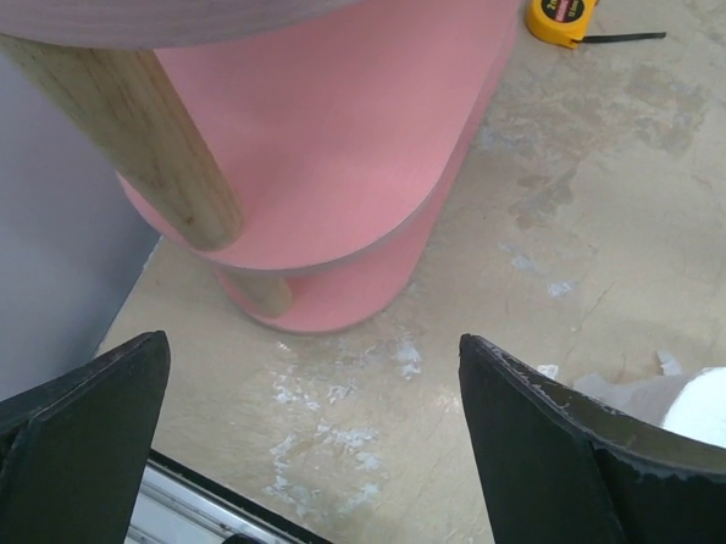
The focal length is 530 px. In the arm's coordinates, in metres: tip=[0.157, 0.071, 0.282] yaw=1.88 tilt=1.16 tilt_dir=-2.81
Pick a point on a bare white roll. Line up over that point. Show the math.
Bare white roll: pixel (721, 406)
Where the gripper would land: (348, 397)
Error right in the picture ≈ 0.221 m
Error up in the picture ≈ -0.012 m
Picture right, in the arm's axes = (cos(yaw), sin(yaw)) = (cos(1.88), sin(1.88)) = (-0.304, 0.953)
Picture up, in the arm's axes = (-sin(yaw), cos(yaw)) = (-0.953, -0.304)
Move = error right · picture right + error up · picture up = 0.221 · (-0.304, 0.953) + (-0.012) · (-0.953, -0.304) = (-0.056, 0.214) m
Goal = tip + move = (0.157, 0.071) + (-0.056, 0.214) = (0.101, 0.285) m
Length of the move = √((-0.056)² + 0.214²) = 0.221 m
Lined up before the move (within 0.02 m)? 0.221 ≥ 0.02, so no
